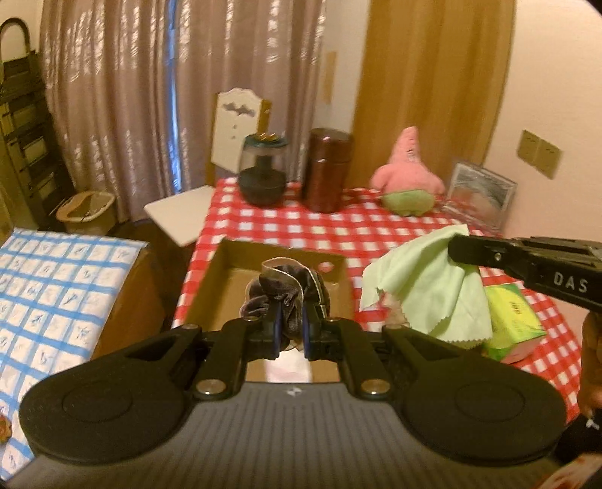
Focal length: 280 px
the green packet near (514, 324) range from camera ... 12.8 inches
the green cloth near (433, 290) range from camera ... 7.0 inches
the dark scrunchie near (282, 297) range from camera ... 5.9 inches
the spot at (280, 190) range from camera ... 26.6 inches
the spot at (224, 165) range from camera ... 52.0 inches
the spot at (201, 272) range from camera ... 18.8 inches
